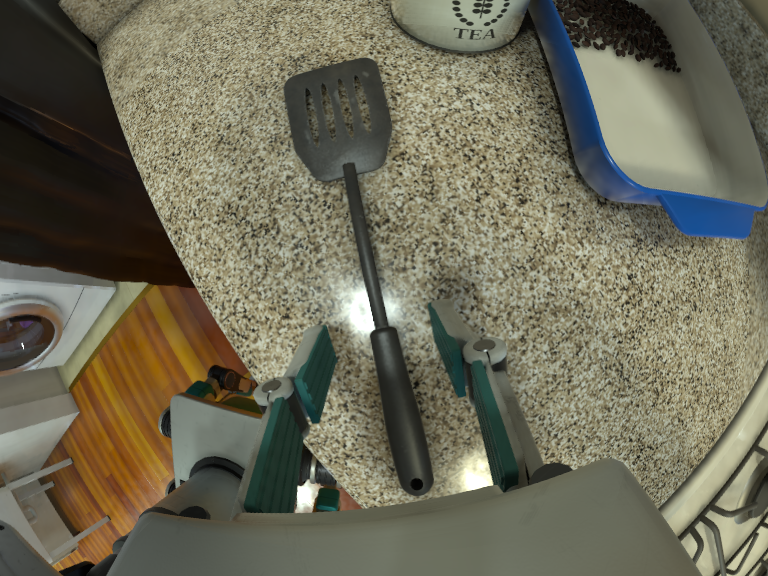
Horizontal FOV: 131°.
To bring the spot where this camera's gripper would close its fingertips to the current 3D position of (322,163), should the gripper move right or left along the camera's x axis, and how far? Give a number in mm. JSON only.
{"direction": "left", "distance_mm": 43}

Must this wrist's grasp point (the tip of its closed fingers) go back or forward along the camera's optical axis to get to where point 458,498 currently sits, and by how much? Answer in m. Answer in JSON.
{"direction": "back", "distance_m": 0.119}

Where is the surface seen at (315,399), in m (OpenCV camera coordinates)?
(-0.030, 0.048, 0.138)

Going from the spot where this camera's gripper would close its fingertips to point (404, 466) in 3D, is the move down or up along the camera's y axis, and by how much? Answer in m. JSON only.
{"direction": "down", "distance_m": 0.088}

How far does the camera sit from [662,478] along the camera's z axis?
0.20 meters

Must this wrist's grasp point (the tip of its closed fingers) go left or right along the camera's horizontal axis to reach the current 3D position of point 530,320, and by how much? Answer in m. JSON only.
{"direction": "right", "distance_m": 0.102}

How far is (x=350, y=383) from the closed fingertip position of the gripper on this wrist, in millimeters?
66

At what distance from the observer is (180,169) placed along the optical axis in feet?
0.79

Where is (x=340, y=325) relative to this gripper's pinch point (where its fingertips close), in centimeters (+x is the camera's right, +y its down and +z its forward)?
(-2.8, -0.5, 5.4)

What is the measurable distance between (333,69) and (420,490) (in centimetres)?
31.8

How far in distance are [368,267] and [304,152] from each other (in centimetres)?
10.1

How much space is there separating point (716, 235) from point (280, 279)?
31.7 centimetres

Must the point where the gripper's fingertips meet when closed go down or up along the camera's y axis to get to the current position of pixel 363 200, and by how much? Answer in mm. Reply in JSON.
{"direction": "up", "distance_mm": 91}

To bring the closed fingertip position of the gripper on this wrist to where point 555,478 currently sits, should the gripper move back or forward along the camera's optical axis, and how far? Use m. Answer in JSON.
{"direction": "back", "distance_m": 0.126}

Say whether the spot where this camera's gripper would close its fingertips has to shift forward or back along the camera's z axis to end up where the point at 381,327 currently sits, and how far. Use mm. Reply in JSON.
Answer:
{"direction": "forward", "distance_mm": 37}

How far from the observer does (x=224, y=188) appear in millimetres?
235

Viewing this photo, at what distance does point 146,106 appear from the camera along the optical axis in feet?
0.81

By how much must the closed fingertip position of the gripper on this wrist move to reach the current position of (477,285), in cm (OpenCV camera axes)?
(6.4, -3.2, 5.0)

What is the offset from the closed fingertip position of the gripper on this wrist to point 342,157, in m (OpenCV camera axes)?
(-0.028, -0.123, 0.056)

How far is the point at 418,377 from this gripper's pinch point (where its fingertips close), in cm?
6.3
